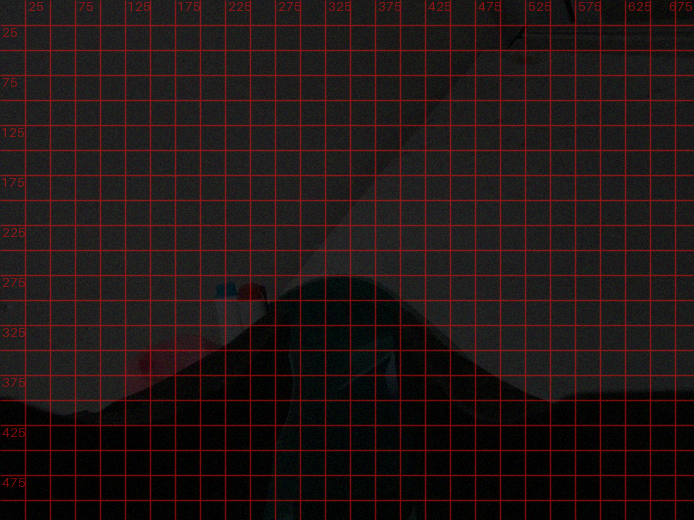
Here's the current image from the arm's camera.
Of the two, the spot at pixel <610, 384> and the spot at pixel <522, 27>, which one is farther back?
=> The spot at pixel <522, 27>
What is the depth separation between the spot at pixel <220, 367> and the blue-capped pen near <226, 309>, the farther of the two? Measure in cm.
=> About 13.7cm
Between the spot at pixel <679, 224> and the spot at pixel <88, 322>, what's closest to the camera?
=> The spot at pixel <679, 224>
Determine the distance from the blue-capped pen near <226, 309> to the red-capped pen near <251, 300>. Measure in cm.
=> About 1.9cm
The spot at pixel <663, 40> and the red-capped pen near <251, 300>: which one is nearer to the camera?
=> The red-capped pen near <251, 300>
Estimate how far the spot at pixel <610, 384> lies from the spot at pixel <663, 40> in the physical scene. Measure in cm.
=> About 24.1cm
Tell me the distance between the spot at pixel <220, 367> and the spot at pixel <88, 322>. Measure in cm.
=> About 34.2cm
